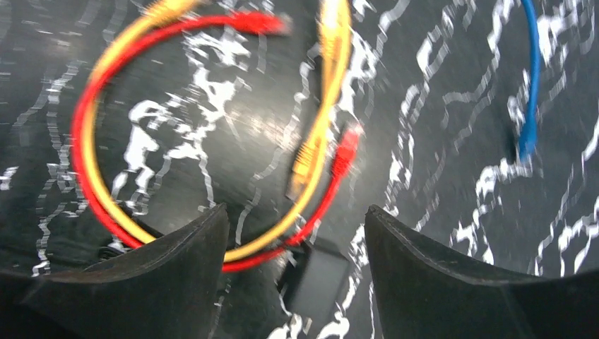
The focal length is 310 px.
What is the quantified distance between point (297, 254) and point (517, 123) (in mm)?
234

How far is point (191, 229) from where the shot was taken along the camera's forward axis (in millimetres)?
109

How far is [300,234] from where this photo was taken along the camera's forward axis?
236 millimetres

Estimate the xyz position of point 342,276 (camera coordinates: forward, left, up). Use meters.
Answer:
(0.228, -0.031, -0.077)

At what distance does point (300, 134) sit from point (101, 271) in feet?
0.60

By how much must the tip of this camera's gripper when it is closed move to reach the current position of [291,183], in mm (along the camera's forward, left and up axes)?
(90, -1, 9)

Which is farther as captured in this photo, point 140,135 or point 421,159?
point 421,159

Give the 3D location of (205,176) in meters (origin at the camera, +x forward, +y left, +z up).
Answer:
(0.227, 0.070, -0.003)

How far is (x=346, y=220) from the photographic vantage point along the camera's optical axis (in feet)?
0.82

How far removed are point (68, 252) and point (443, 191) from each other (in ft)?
0.96

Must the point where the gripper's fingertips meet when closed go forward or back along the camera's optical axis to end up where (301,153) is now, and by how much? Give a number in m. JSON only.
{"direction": "forward", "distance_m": 0.072}

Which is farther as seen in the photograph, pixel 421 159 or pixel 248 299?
pixel 421 159

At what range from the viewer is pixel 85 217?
0.21 m

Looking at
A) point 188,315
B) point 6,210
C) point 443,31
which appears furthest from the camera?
point 443,31

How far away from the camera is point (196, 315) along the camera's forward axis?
0.10m

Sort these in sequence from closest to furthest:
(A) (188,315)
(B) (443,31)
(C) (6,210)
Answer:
(A) (188,315) < (C) (6,210) < (B) (443,31)

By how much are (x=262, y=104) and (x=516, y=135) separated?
0.23m

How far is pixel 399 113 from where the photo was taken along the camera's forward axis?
25.6cm

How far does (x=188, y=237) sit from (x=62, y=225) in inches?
6.59

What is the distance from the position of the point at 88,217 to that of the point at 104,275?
7.06 inches

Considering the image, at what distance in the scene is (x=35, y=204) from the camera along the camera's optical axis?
20.5 centimetres

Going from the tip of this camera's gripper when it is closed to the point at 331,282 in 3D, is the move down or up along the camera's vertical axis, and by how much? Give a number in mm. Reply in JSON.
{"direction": "down", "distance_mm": 64}

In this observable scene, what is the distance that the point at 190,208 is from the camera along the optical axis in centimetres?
22.5

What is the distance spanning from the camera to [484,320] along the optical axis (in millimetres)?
55

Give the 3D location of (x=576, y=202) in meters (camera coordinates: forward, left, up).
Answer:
(0.296, -0.270, -0.029)

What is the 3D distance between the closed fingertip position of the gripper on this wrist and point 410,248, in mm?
71

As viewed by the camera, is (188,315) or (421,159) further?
(421,159)
